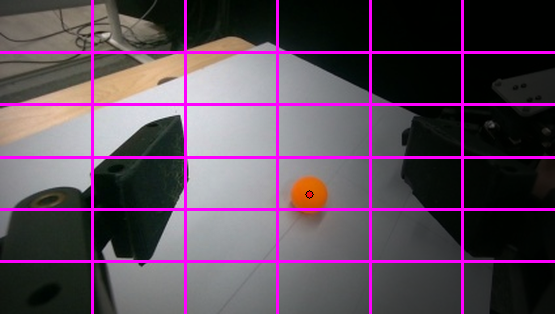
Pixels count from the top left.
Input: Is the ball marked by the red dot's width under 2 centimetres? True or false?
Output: false
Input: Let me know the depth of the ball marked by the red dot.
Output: The camera is 29.6 centimetres from the ball marked by the red dot.
